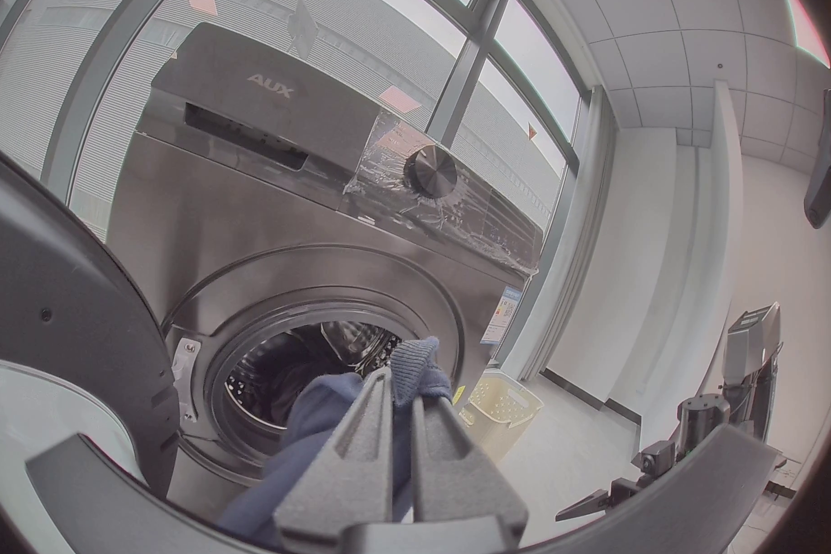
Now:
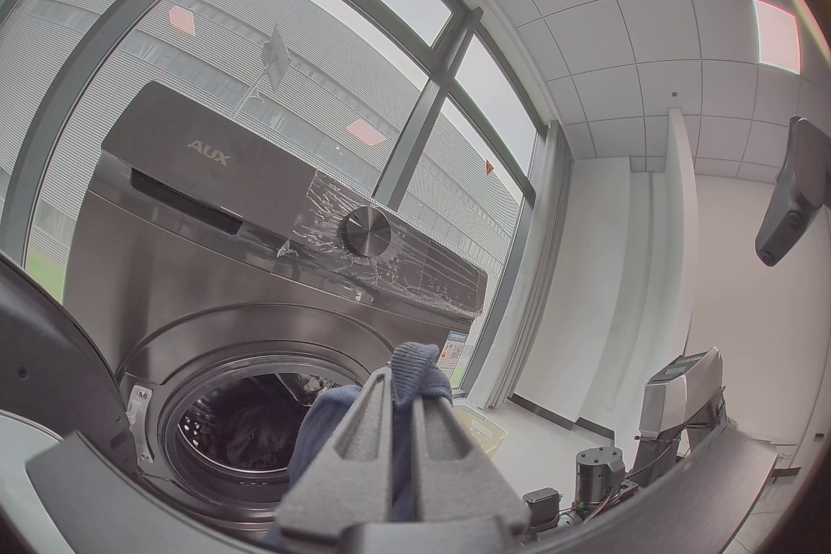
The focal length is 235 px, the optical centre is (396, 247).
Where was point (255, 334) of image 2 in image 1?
[316, 278]
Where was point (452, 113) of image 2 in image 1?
[491, 77]
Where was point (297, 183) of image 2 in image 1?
[362, 119]
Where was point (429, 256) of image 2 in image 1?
[491, 205]
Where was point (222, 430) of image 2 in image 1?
[267, 389]
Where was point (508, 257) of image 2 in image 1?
[548, 229]
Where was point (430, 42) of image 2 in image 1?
[465, 2]
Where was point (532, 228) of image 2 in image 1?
[575, 198]
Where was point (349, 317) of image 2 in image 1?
[412, 262]
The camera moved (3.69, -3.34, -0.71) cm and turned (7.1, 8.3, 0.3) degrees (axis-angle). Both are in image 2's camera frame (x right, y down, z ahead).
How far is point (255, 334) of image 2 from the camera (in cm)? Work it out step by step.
Match in image 1: (316, 278)
Lens distortion: too large to triangulate
Depth by eye ~ 22.5 cm
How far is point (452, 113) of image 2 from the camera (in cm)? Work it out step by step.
Match in image 1: (491, 77)
Lens distortion: too large to triangulate
Depth by eye ~ 138.0 cm
